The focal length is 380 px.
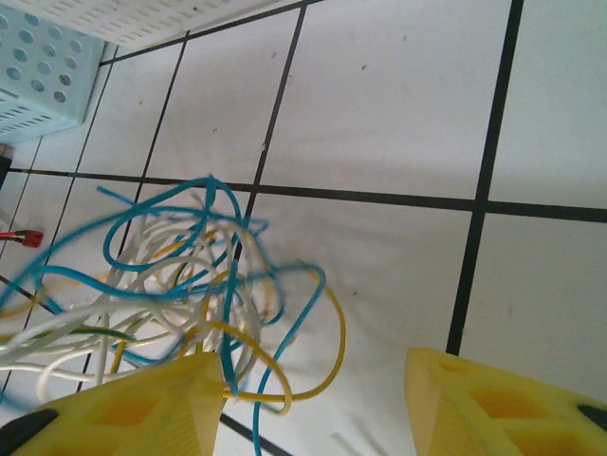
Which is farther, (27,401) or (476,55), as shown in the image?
(27,401)

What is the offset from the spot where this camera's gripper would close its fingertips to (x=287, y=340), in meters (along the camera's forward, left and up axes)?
(0.055, 0.008, -0.008)

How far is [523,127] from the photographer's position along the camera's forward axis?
0.117 meters

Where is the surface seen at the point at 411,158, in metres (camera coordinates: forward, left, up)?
(0.137, -0.039, 0.027)

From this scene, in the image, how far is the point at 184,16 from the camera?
21.6 cm

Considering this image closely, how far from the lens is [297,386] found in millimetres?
140

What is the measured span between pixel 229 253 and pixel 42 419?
0.108 m

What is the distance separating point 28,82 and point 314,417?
1.001ft

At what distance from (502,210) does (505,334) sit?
0.122ft

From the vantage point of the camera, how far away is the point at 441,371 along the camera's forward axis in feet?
0.248

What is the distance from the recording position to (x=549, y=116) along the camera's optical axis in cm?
11.4

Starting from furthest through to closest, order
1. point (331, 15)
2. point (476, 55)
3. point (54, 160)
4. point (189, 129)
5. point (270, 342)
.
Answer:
point (54, 160) > point (189, 129) > point (331, 15) > point (270, 342) > point (476, 55)

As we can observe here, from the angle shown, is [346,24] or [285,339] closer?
[285,339]

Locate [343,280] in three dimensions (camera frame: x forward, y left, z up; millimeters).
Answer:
(140, -15, -18)

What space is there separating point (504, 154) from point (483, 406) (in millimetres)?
81

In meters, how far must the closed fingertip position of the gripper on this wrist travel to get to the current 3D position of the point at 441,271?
0.055

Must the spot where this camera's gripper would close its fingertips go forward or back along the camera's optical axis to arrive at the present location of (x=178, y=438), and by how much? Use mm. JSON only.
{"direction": "back", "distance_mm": 27}

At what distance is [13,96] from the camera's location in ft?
0.877

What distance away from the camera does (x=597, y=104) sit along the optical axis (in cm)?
10.7

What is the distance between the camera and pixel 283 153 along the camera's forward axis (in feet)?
0.568

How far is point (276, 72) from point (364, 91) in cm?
5.6

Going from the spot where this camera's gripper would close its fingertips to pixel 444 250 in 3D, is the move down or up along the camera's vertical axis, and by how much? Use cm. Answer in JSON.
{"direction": "up", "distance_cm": 2.8}

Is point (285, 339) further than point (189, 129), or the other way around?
point (189, 129)

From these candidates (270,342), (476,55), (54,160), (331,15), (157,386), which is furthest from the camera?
(54,160)

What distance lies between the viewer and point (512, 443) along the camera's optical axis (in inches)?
2.19

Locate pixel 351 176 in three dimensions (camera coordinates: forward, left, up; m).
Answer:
(0.149, -0.019, 0.022)

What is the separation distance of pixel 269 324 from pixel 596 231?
114 millimetres
